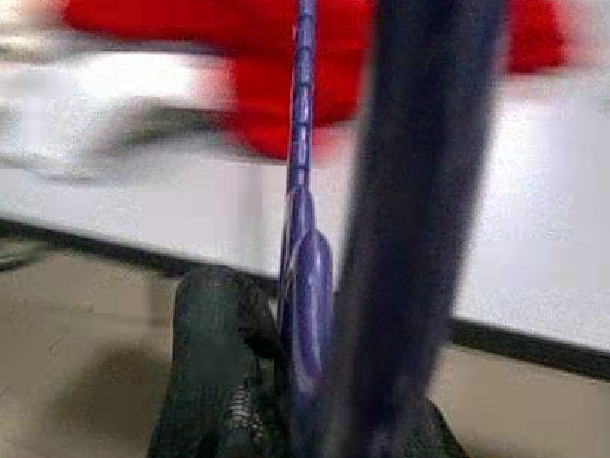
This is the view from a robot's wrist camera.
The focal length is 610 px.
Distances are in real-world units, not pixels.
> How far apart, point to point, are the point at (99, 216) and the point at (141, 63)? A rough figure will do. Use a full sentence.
The Euclidean distance from the point at (99, 216) to the point at (141, 63) measures 14 cm.
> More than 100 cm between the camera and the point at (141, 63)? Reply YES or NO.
NO.
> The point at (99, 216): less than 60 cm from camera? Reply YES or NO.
YES.
